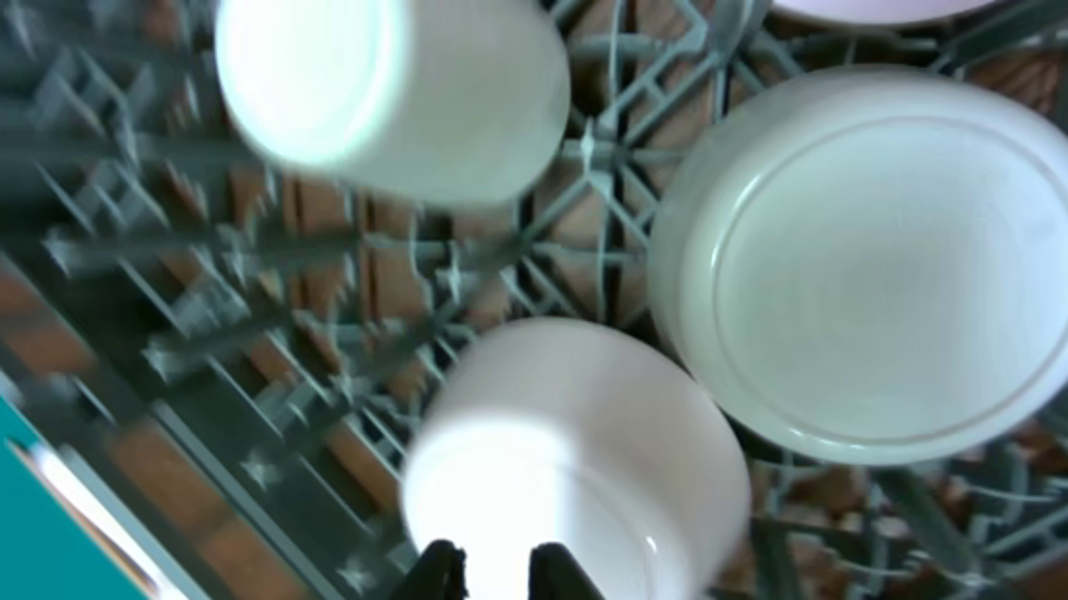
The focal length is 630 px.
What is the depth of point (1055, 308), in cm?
14.5
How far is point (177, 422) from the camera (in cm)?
27.4
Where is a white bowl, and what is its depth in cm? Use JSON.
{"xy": [883, 250], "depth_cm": 15.0}
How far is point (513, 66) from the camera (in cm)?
17.2
